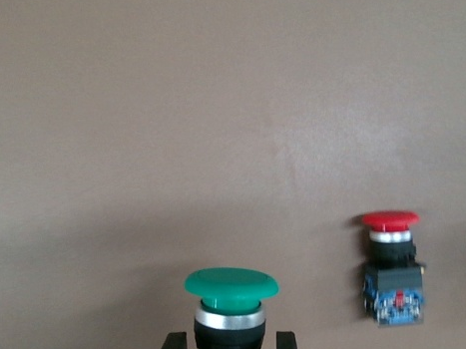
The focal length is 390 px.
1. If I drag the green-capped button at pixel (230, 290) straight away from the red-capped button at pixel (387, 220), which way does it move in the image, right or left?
left
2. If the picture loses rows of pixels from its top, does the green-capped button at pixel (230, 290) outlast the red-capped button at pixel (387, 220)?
yes
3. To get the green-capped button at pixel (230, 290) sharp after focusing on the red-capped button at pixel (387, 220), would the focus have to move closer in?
yes
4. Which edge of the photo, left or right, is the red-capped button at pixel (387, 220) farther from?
left
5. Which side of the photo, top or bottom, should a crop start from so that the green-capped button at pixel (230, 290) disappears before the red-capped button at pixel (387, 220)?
bottom
